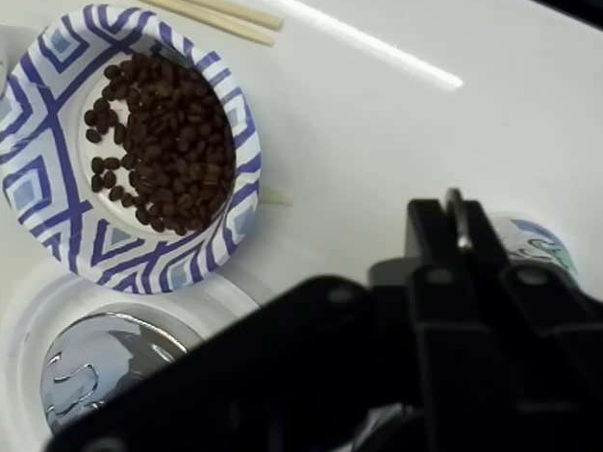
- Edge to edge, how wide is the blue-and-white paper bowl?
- 0.149 m
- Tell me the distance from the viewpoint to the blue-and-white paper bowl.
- 0.388 m
